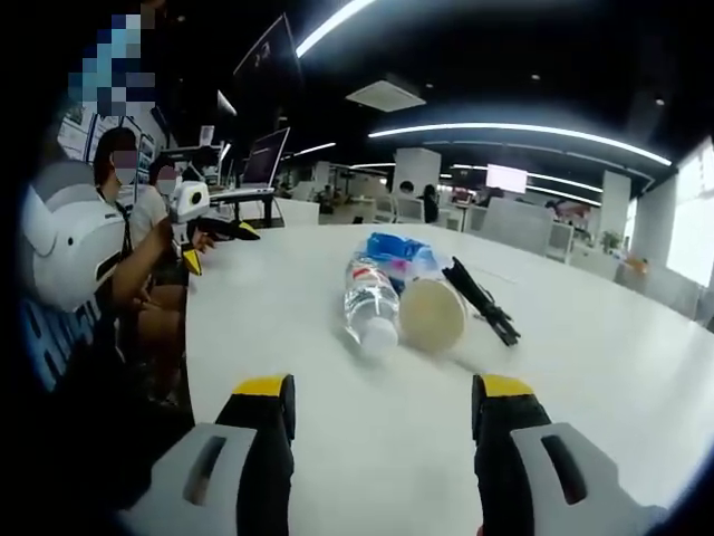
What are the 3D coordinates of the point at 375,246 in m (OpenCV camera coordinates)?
(-0.008, -0.044, 0.412)

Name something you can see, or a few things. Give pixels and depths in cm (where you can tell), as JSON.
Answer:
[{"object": "clear water bottle", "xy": [369, 307]}, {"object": "tan paper cup", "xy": [433, 314], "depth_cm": 22.3}]

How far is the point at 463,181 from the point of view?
181.57 inches

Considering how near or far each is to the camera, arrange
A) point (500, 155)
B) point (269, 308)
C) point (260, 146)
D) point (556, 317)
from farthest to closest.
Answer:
1. point (500, 155)
2. point (260, 146)
3. point (556, 317)
4. point (269, 308)

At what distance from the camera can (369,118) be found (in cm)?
420.8

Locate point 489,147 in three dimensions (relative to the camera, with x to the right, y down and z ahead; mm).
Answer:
(2476, -2798, 4422)

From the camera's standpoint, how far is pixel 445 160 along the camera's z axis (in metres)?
4.936

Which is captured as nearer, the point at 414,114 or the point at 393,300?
the point at 393,300

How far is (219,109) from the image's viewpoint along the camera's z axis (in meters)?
1.031

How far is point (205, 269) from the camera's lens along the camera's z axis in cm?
36.5

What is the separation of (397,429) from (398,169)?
5.317 meters

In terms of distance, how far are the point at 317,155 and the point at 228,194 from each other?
5.000m

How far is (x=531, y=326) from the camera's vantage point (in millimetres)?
292

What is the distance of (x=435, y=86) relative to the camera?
8.868 feet

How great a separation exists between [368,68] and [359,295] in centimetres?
360.9

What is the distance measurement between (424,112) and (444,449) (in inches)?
186.05

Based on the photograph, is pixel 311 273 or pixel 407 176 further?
pixel 407 176

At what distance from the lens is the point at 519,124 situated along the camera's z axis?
2.977 metres
